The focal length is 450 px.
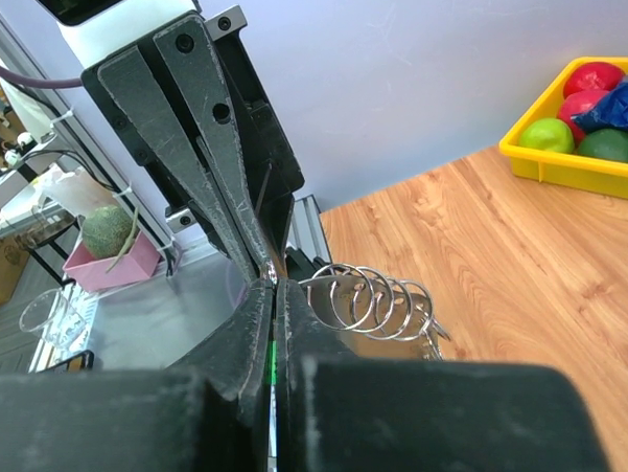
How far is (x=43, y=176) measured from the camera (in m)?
0.907

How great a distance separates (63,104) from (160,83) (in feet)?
1.876

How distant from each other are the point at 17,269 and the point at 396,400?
3.321 m

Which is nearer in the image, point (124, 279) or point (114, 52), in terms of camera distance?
point (114, 52)

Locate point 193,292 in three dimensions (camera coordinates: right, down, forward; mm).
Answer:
(-213, 99, 776)

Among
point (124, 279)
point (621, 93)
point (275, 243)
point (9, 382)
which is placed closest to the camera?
point (9, 382)

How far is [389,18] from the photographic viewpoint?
676 millimetres

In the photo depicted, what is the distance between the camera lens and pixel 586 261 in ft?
1.877

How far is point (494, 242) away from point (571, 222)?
0.097m

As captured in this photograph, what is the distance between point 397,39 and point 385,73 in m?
0.054

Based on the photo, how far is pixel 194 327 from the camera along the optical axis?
2.353ft

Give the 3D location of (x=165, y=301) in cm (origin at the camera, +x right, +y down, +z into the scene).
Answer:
(-26.7, 11.8, 78.4)

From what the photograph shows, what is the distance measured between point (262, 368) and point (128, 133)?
0.531 feet

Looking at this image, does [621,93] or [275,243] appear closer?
[275,243]

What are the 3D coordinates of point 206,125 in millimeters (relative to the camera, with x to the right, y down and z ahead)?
(-45, -46, 185)

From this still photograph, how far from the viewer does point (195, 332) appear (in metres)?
0.708

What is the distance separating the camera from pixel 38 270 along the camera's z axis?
8.873ft

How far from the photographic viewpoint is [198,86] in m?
0.184

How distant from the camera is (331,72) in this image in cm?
71.4

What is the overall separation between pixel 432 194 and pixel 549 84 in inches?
11.06

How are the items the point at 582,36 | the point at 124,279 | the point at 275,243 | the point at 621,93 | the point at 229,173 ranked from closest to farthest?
the point at 229,173, the point at 275,243, the point at 621,93, the point at 582,36, the point at 124,279

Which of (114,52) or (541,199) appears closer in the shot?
(114,52)

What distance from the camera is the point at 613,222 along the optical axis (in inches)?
23.57
